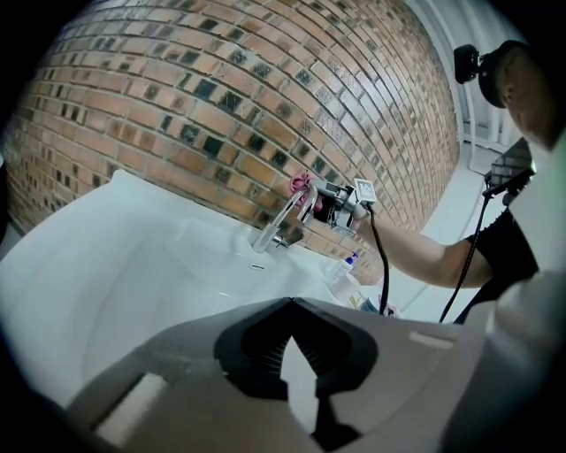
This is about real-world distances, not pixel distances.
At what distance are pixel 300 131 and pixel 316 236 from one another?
40.3 centimetres

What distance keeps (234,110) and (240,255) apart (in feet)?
1.305

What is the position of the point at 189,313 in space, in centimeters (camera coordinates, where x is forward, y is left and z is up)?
(20.4, 19.0, -16.8)

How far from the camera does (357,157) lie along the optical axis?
42.7 cm

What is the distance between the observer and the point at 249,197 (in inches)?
15.74

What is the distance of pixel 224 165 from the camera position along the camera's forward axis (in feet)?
1.075

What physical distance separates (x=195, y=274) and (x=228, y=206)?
8.65 inches

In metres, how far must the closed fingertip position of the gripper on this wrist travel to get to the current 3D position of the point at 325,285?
0.469

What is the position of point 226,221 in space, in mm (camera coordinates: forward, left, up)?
(400, 186, 24)

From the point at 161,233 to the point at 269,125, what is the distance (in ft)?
1.285

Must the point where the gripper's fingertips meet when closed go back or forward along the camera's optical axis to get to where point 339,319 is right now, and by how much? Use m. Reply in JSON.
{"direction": "back", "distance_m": 0.046}

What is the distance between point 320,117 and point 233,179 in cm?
32.0

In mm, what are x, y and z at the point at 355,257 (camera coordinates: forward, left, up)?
(546, -306, -124)

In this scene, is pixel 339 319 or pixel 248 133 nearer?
pixel 339 319

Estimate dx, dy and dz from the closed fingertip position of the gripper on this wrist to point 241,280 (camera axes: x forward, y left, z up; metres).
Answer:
(0.224, 0.125, -0.083)

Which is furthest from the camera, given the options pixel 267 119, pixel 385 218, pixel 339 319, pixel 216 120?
pixel 385 218

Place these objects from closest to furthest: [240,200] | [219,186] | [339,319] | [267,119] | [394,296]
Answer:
[339,319] → [267,119] → [219,186] → [240,200] → [394,296]

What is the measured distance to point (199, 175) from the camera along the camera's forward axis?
31.9 centimetres

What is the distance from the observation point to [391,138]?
41.4 cm

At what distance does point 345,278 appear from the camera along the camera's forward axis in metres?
0.471

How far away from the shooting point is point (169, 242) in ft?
0.844

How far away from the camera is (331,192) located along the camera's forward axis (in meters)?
0.322

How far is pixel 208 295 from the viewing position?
0.829ft

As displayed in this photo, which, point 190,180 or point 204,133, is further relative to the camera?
point 190,180

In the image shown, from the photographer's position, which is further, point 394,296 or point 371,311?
point 394,296

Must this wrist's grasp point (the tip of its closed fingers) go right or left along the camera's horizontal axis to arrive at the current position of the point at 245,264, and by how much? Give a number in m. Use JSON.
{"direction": "left", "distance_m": 0.124}

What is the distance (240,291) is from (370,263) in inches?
36.34
